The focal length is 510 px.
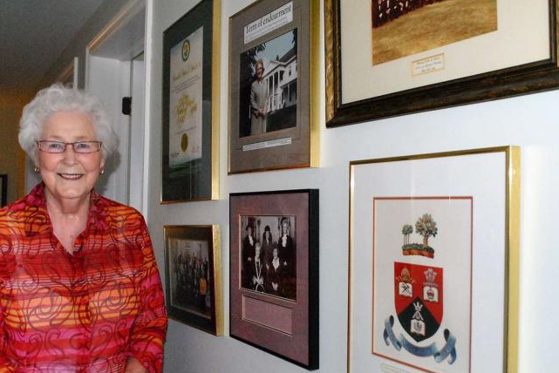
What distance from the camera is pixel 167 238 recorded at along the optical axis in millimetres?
1863

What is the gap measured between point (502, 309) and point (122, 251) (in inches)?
43.8

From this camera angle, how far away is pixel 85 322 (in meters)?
1.38

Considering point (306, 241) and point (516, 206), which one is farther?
point (306, 241)

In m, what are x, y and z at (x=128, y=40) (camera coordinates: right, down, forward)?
(-0.77, -0.74, 2.59)

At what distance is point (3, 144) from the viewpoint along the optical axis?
5961 mm

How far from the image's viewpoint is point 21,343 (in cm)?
132

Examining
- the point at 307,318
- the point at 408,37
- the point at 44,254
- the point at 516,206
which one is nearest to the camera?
the point at 516,206

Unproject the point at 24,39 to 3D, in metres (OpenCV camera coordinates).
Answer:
(-1.74, -1.00, 3.47)

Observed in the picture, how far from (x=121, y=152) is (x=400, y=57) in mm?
2157

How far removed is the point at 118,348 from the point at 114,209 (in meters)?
0.41

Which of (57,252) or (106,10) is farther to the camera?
(106,10)

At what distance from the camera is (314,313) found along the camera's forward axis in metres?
1.10

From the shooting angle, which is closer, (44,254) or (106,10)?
(44,254)

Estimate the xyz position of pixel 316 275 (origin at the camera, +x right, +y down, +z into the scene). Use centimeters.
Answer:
(8, 19, 110)

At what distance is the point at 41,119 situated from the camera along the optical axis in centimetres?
150

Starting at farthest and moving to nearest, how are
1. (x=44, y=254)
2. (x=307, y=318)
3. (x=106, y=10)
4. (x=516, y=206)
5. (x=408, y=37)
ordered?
(x=106, y=10), (x=44, y=254), (x=307, y=318), (x=408, y=37), (x=516, y=206)

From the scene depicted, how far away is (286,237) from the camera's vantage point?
3.89 feet

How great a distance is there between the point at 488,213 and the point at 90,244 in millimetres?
1107

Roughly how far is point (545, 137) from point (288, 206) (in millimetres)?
602

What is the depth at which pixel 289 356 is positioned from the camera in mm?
1170

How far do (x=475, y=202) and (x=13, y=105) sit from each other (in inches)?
247

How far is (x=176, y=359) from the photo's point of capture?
6.01 ft
